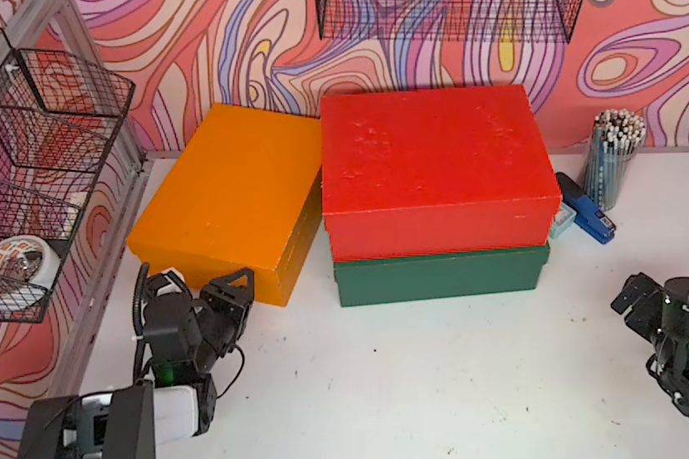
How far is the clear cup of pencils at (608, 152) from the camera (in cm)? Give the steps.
True span ≈ 16.8 cm
Opposite edges: (590, 197), (627, 108)
Span in the image = √((627 - 590)² + (197 - 108)²) = 96 px
Focal length ≈ 610 px
Depth = focal length · true span / span in the image = 610 · 16.8 / 96 = 106.8 cm
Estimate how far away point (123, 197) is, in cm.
121.3
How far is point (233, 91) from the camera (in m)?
1.157
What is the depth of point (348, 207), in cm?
84.7
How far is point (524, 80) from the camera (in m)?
1.144
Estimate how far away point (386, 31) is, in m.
1.069
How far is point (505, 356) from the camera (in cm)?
95.7
